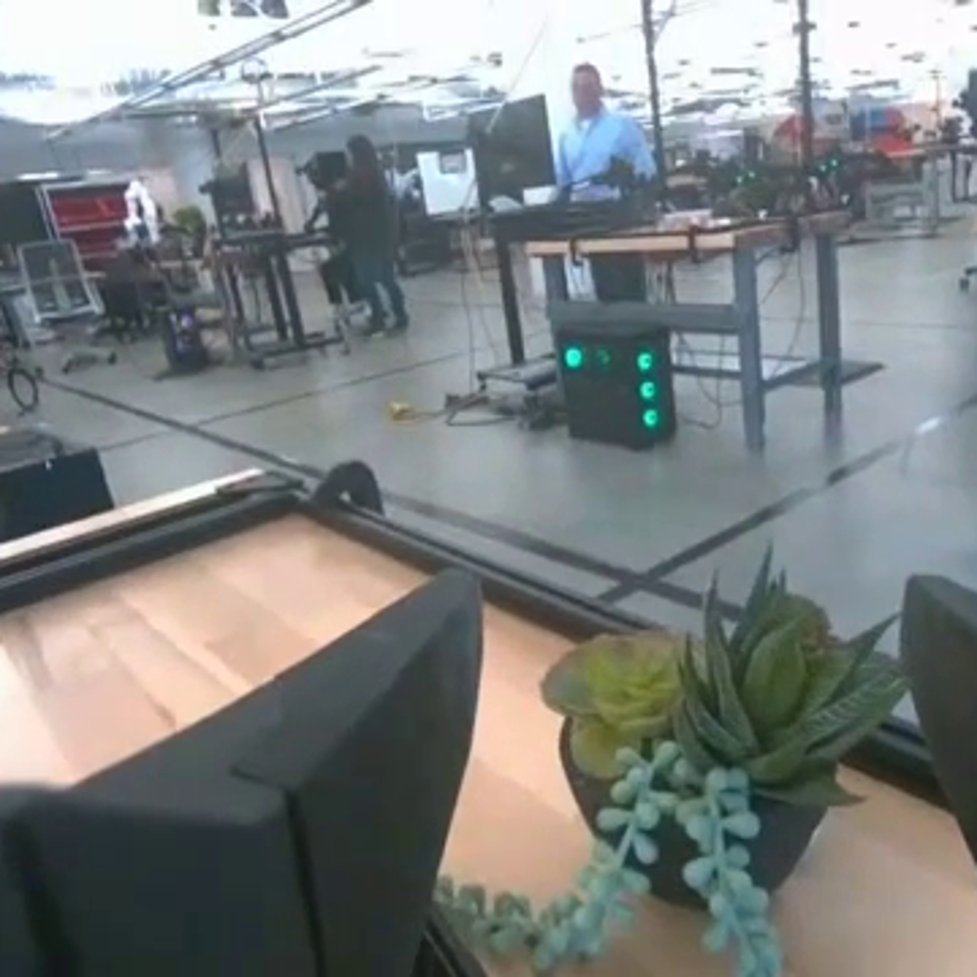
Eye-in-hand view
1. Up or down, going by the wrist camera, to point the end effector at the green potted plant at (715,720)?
down
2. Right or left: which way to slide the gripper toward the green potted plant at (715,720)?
right
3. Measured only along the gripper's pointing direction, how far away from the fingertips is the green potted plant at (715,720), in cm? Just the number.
14.0
